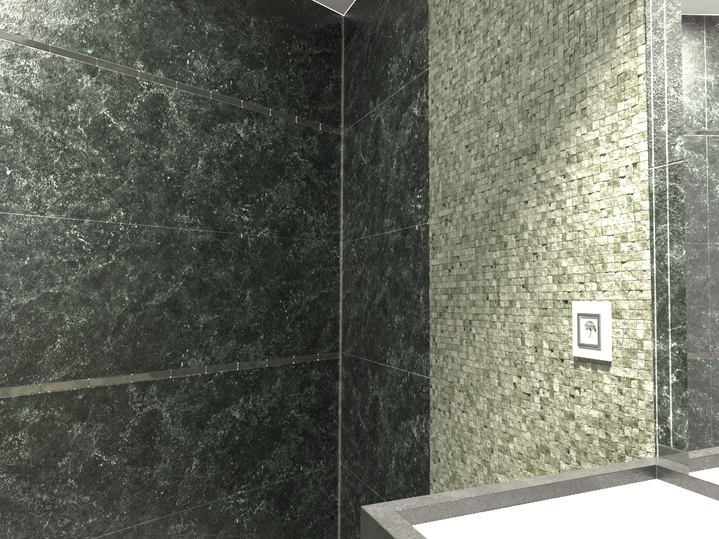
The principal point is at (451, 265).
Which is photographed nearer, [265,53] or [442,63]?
[442,63]

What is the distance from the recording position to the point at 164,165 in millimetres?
2358

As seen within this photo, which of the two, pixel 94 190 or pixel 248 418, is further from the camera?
pixel 248 418

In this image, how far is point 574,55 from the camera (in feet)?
4.84

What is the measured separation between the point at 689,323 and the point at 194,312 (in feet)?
6.49

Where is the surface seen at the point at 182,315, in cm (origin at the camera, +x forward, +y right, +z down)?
(240, -105, 20)

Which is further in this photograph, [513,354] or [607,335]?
[513,354]

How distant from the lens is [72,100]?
2.10 meters

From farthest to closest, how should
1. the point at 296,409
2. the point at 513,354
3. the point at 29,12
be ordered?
the point at 296,409
the point at 29,12
the point at 513,354

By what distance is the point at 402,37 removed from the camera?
2443 millimetres

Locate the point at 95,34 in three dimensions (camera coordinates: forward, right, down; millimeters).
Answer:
(2166, -1255, -816)

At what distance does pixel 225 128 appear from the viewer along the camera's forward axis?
258 centimetres

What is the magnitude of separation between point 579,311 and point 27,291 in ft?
5.75

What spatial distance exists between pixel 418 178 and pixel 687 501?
153 centimetres

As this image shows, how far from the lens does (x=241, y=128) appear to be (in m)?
2.64

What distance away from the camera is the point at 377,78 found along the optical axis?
8.83 ft

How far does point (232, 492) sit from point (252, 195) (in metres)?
1.26

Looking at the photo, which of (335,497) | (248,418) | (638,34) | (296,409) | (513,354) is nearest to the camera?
(638,34)

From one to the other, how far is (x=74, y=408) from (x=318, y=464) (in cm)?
117

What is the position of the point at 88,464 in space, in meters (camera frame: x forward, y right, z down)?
(2.11, -1.25, 0.69)

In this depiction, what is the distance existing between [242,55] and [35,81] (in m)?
0.85

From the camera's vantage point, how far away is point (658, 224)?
1.23 metres

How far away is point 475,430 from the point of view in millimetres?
1865
